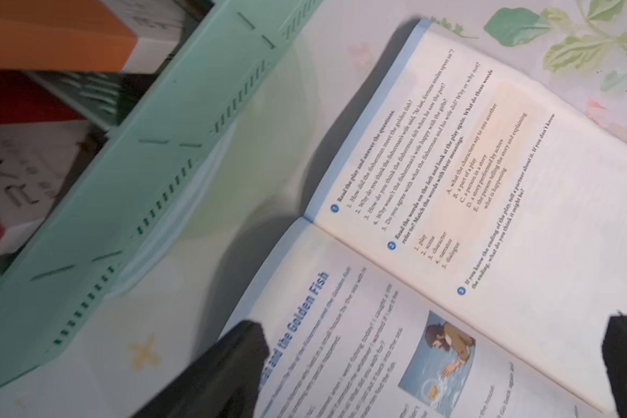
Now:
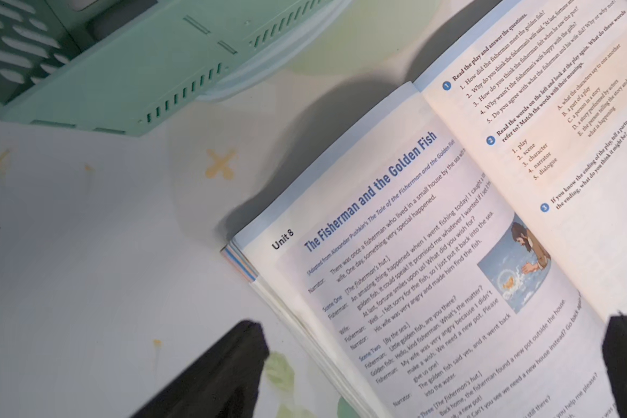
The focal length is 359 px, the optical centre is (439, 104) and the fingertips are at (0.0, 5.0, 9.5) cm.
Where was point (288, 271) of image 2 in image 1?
out of view
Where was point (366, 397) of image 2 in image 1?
out of view
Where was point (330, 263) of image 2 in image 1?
out of view
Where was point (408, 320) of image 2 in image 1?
out of view
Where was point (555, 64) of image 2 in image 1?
[435, 149]
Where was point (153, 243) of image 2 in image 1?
out of view
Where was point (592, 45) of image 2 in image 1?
[468, 115]
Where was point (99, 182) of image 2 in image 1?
[33, 412]
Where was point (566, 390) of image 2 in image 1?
out of view
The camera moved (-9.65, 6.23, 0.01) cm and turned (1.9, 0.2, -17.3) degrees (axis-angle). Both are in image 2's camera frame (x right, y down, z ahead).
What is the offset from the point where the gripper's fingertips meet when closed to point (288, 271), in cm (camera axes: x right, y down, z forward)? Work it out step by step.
In image 1: out of view, so can't triangulate
Depth ≈ 23.5 cm
Right of the camera ≈ -9.9 cm
Down from the camera ≈ 10.2 cm
Offset = (right, down, depth) - fingertips = (-9.9, 10.2, 23.5) - (0.0, 5.0, 9.5) = (-9.9, 5.2, 14.0) cm
Between the fingers? no
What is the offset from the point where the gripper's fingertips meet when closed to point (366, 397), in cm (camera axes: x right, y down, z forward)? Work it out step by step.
In image 1: out of view, so can't triangulate
Depth ≈ 23.8 cm
Right of the camera ≈ -4.9 cm
Down from the camera ≈ 18.2 cm
Offset = (right, down, depth) - fingertips = (-4.9, 18.2, 23.8) - (0.0, 5.0, 9.5) = (-4.9, 13.2, 14.3) cm
Between the fingers? no
